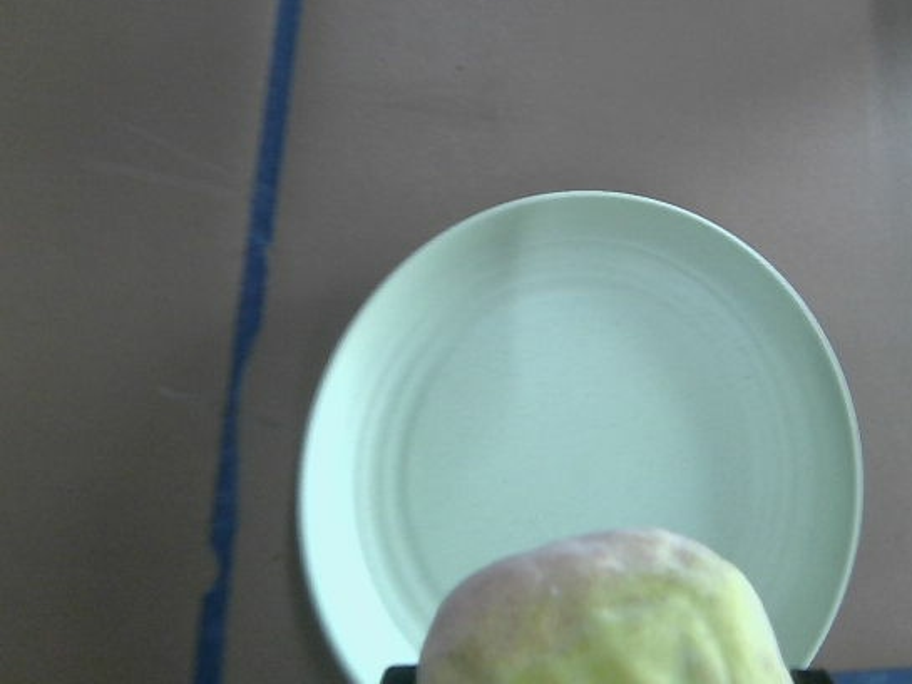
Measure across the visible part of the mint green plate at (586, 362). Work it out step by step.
Physical span ≈ 23.0 cm
Opposite edges: (304, 444), (856, 423)
Span in pixels = sqrt((856 - 304)^2 + (444 - 423)^2) = 552 px
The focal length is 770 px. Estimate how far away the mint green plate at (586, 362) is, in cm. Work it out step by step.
Distance from the camera = focal length * physical span / span in pixels = 770 * 23.0 / 552 = 32.1 cm
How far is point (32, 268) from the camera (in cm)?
29.6
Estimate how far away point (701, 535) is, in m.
0.327
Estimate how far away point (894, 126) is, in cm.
39.7
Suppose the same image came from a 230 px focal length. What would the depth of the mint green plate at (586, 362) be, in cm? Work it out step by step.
Distance from the camera = focal length * physical span / span in pixels = 230 * 23.0 / 552 = 9.6 cm
